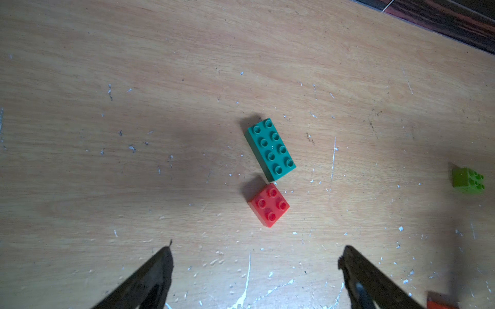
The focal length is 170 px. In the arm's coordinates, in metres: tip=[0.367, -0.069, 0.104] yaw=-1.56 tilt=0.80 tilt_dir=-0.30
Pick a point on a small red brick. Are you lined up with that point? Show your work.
Small red brick: pixel (269, 205)
Spot straight below the gripper: (224, 232)
Gap right in the image ≈ 0.044 m
Gap up in the image ≈ 0.026 m
Image right, in the arm's axes = (cos(yaw), sin(yaw)) = (cos(-1.56), sin(-1.56)) = (0.011, -1.000)
Image up, in the arm's axes = (-sin(yaw), cos(yaw)) = (1.000, 0.011)
Move = gap right × image right + gap up × image up = 0.044 × (0.011, -1.000) + 0.026 × (1.000, 0.011) = (0.026, -0.044) m
New position = tip + move = (0.367, -0.069) + (0.026, -0.044) = (0.393, -0.113) m
Length of the move = √(0.026² + (-0.044)²) = 0.051 m
Lined up (within 0.02 m)? 0.051 ≥ 0.02, so no
